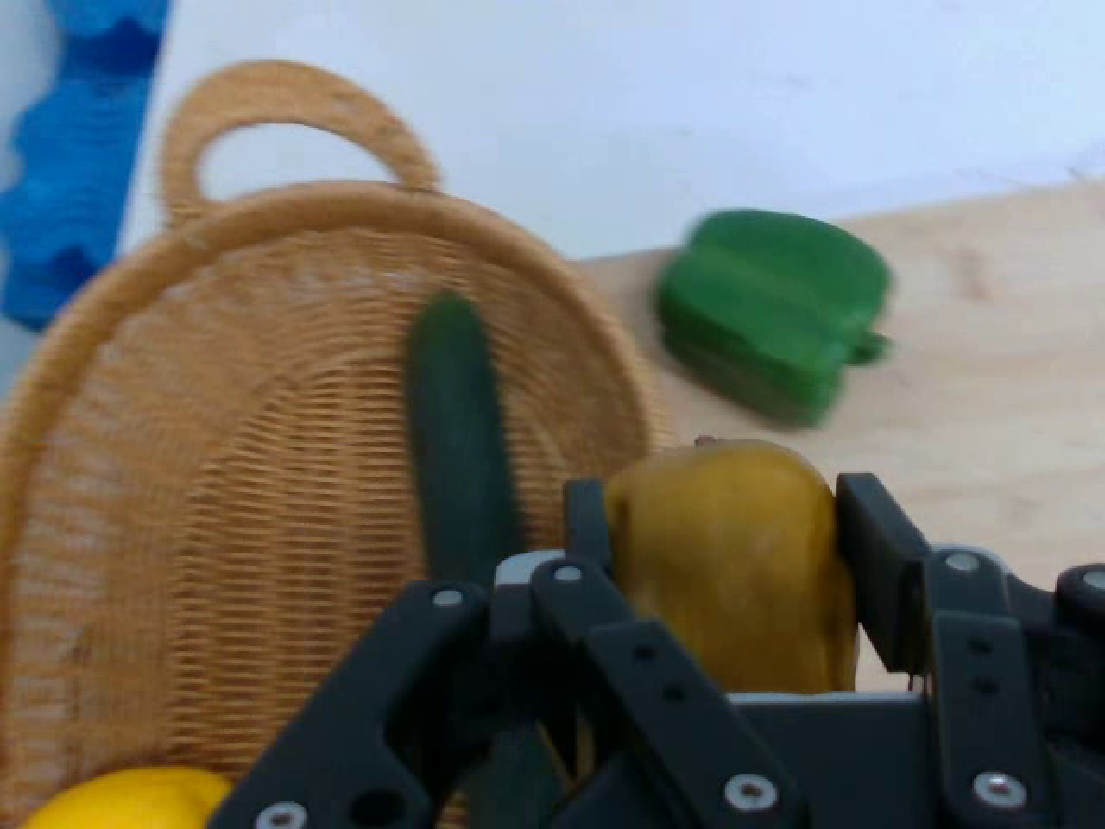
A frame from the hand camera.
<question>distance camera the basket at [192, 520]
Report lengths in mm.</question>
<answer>Approx. 449 mm.</answer>
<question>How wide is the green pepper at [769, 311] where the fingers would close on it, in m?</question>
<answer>Approx. 0.083 m.</answer>
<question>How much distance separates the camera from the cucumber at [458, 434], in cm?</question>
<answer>Approx. 39.7 cm.</answer>
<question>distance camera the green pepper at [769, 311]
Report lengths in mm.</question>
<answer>Approx. 381 mm.</answer>
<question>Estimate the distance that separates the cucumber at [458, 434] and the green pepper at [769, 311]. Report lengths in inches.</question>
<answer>Approx. 4.9 in.</answer>
